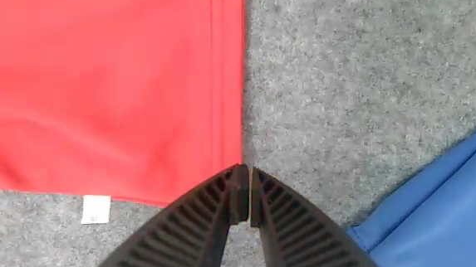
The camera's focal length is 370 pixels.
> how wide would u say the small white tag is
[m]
0.016 metres.
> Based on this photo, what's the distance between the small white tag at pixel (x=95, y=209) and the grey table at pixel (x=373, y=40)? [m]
0.200 metres.
